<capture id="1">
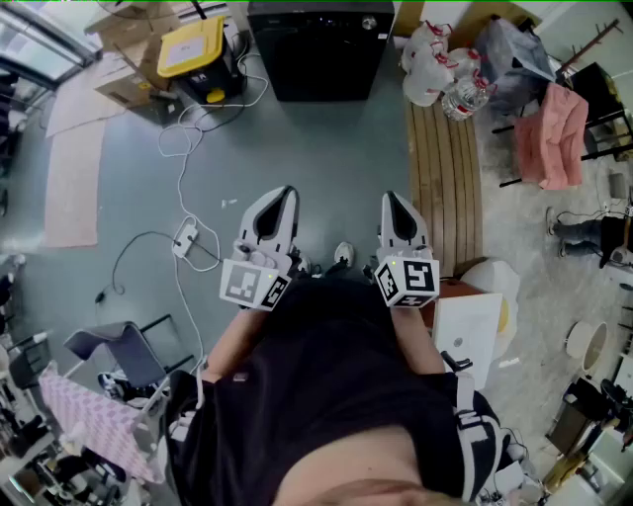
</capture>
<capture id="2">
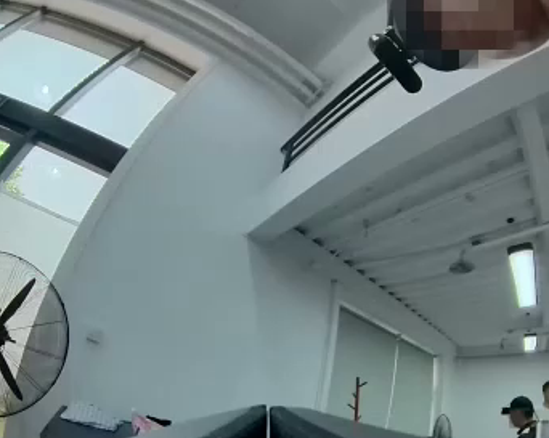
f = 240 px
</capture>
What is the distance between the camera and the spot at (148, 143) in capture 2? The spot at (148, 143) in capture 2 is at a depth of 6.9 feet.
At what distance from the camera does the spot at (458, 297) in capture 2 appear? The photo places the spot at (458, 297) in capture 2 at a depth of 9.3 feet.
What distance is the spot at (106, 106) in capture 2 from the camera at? The spot at (106, 106) in capture 2 lies at roughly 8.0 feet from the camera.
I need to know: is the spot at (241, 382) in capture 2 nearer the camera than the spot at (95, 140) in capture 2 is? yes
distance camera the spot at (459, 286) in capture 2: From the look of it, the spot at (459, 286) in capture 2 is 8.6 feet from the camera.
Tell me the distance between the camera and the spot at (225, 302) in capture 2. The spot at (225, 302) in capture 2 appears at a camera distance of 6.2 feet.
